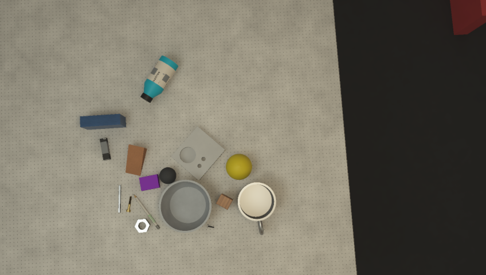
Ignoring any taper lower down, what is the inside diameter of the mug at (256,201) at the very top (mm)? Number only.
83
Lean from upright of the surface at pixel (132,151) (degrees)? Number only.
62
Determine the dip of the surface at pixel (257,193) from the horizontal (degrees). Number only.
0
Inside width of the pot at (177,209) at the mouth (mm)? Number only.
119
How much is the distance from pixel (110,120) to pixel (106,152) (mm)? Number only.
91
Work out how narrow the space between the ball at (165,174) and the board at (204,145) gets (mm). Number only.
21
